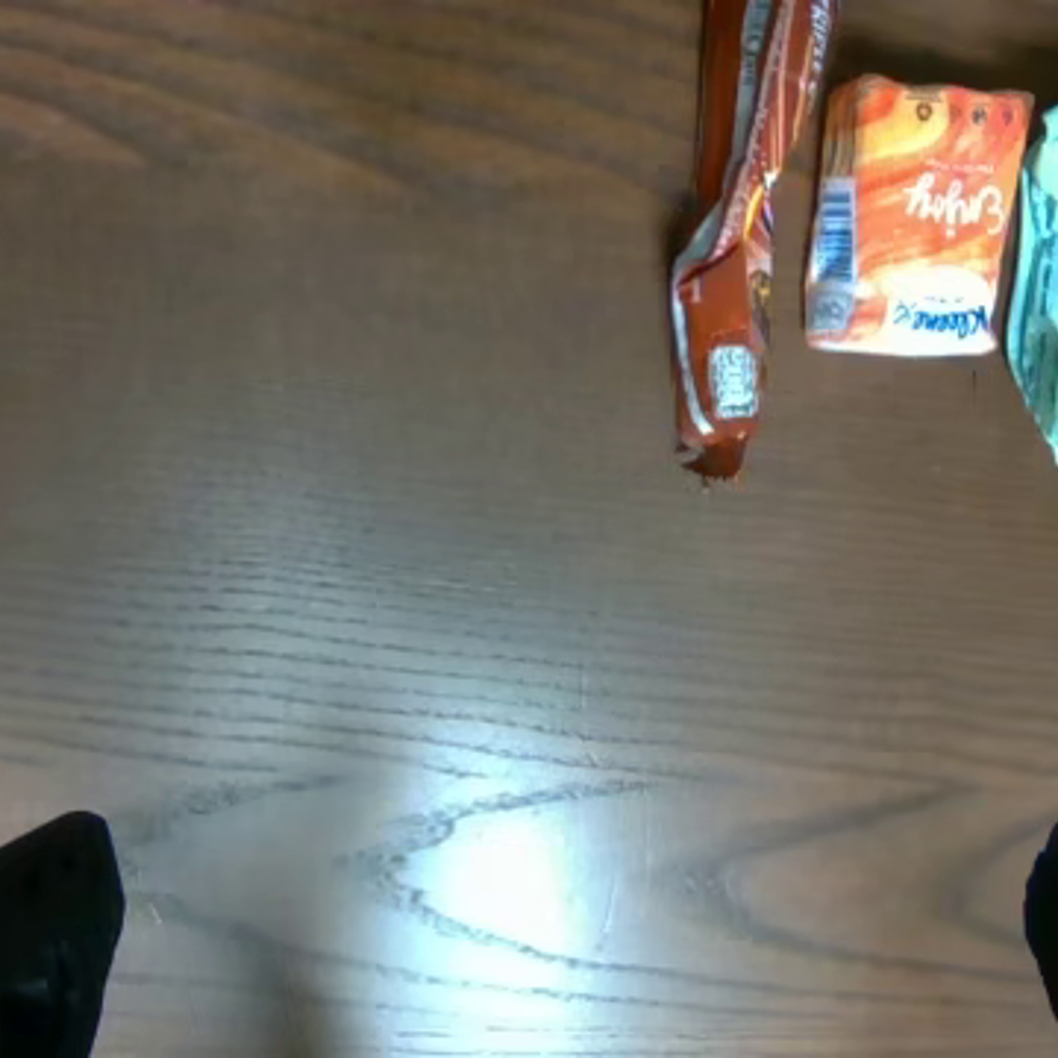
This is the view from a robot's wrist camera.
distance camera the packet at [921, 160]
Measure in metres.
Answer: The depth is 0.258 m.
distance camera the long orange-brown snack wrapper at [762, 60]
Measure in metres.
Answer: The depth is 0.247 m.
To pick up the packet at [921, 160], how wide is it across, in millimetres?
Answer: It's about 52 mm across.
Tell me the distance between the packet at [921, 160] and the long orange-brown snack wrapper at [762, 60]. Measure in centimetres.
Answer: I get 5.1 cm.
